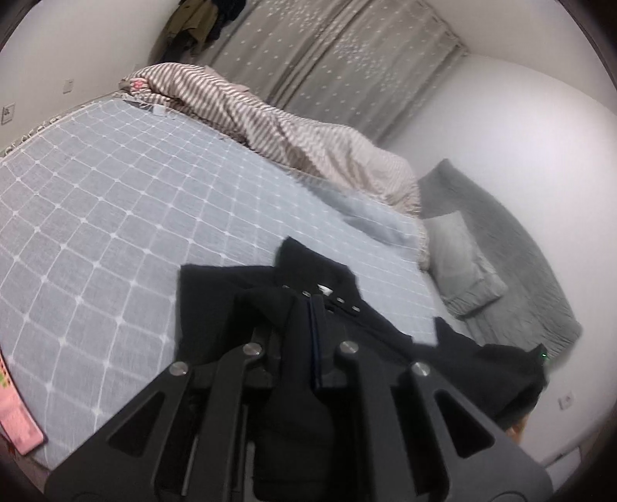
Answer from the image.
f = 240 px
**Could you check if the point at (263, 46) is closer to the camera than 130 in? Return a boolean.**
true

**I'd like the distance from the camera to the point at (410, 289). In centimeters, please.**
96.0 cm

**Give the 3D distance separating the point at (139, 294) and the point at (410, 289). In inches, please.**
39.1 in

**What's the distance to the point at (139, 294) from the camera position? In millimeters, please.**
296 mm

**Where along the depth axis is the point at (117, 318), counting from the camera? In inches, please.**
9.8 in

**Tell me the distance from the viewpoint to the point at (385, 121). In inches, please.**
86.2 in

